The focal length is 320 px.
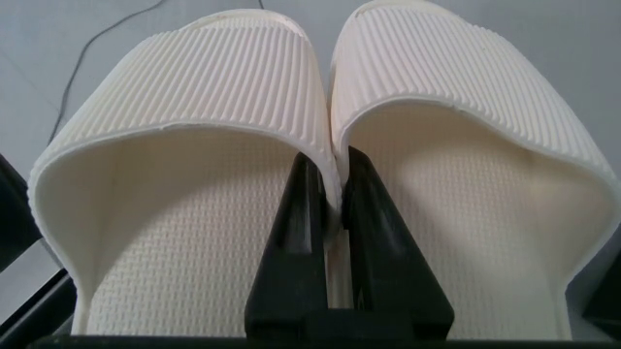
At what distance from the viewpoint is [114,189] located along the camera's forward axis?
153 mm

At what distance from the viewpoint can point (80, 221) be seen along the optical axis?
13.9cm

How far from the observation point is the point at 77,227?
137 mm

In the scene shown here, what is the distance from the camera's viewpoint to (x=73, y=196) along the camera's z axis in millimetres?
130

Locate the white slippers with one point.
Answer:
(194,126)

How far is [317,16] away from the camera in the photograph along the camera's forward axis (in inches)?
15.48

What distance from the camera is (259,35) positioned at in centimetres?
16.6

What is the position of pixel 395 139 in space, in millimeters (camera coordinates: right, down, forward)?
(34, -14, 127)

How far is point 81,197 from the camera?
0.136 m

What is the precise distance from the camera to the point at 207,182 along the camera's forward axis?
14.8 cm
